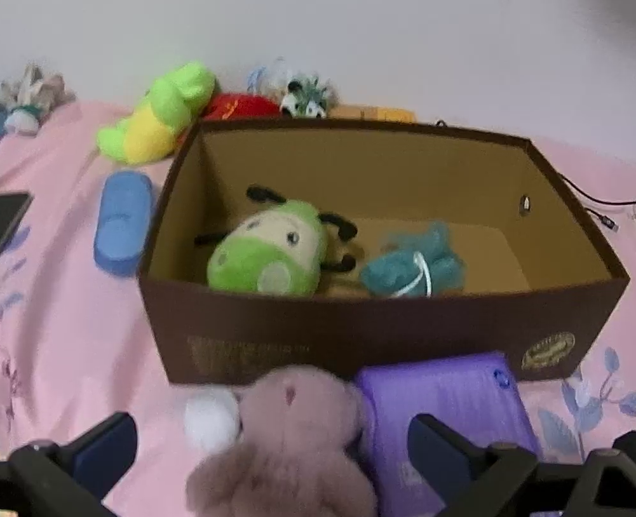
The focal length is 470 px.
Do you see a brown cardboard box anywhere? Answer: yes
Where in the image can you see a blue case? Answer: (123, 225)
